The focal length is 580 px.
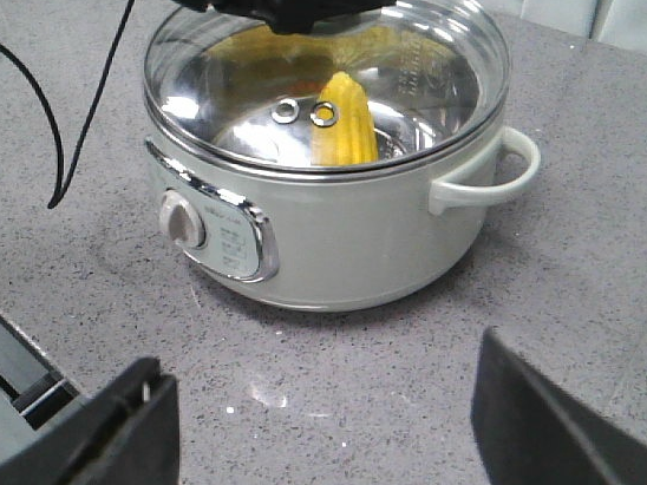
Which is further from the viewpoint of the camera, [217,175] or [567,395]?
[217,175]

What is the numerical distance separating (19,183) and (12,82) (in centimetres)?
18.4

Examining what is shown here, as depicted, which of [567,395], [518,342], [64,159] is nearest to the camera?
[567,395]

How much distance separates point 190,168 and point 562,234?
0.29 metres

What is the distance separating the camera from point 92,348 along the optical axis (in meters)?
0.39

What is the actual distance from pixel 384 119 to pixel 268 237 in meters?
0.19

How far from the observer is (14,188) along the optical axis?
0.51 meters

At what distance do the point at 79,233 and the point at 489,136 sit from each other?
1.070ft

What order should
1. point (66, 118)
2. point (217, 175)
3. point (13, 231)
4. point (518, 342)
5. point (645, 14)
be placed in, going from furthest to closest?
point (645, 14), point (66, 118), point (13, 231), point (518, 342), point (217, 175)

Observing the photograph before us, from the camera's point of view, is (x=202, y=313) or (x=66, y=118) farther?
(x=66, y=118)

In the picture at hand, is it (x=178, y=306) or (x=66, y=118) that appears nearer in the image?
(x=178, y=306)

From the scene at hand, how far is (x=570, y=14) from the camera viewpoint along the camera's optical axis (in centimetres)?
66.8

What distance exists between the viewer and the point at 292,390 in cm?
37.0

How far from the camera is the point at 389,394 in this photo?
1.207ft

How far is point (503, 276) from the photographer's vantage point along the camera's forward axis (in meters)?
0.43

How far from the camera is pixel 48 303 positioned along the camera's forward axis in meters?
0.42

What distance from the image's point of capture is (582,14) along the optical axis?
25.97 inches

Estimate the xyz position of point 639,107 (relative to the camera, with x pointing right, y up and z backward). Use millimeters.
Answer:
(307, 131, -577)

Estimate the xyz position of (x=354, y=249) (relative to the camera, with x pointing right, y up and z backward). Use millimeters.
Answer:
(18, -4, -340)

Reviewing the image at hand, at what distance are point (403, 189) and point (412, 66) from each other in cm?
17.7

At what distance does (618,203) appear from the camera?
0.48 meters

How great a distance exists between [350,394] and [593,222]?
0.25m

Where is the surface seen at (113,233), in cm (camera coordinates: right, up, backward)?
(-17.0, 0.8, -47.0)
